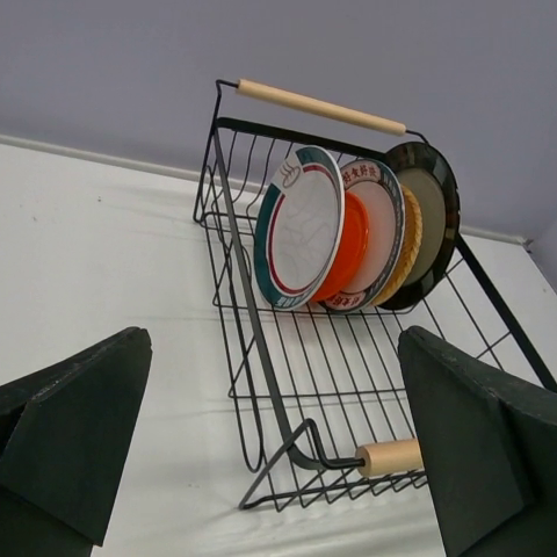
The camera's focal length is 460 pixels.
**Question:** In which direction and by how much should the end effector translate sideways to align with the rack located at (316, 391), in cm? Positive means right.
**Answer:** 3.4

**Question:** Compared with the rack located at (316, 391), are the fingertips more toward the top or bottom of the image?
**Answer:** top

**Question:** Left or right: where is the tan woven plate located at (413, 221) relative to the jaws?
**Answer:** right

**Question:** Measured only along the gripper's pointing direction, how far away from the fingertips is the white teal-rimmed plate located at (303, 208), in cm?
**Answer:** 33.4

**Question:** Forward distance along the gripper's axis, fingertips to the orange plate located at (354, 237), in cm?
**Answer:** 30.4

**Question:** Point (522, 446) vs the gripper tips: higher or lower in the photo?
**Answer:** lower

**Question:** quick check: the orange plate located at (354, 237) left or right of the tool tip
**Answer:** right

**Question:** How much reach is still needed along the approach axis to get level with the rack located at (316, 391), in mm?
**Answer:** 152

